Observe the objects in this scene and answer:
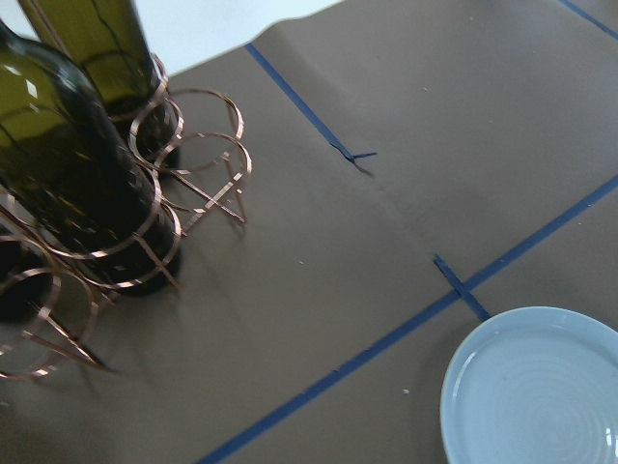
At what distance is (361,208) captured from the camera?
1.444 ft

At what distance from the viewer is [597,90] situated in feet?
1.700

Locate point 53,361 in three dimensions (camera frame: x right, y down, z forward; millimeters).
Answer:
(-210, 104, 368)

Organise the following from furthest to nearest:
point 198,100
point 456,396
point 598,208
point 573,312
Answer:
point 198,100 → point 598,208 → point 573,312 → point 456,396

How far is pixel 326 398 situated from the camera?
35.7cm

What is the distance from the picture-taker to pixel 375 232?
428 millimetres

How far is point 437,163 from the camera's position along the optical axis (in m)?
0.466

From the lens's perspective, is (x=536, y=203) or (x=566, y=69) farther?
(x=566, y=69)

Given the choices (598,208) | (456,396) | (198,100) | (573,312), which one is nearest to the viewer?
(456,396)

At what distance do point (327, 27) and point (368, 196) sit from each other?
0.256 m

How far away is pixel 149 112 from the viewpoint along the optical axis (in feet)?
1.355

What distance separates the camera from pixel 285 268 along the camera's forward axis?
16.10 inches

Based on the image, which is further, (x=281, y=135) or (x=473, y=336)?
(x=281, y=135)

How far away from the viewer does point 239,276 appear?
404mm

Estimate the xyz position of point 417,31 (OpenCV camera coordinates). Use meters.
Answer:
(0.136, -0.255, 0.563)

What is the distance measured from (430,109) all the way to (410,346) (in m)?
0.269

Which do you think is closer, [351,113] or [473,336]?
[473,336]

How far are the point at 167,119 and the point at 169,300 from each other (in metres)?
0.178

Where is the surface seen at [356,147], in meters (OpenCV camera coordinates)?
(0.050, -0.092, 0.476)

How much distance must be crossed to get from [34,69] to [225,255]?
0.708 ft

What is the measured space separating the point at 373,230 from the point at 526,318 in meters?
0.151

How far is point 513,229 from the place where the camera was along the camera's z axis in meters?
0.432

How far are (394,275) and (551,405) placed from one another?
0.522 feet
